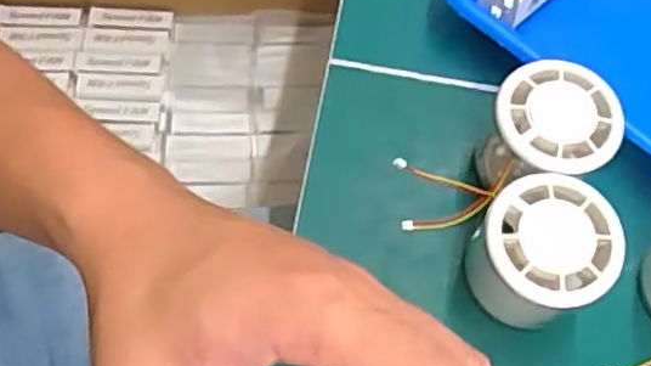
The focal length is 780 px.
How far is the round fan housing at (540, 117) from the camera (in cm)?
37.6
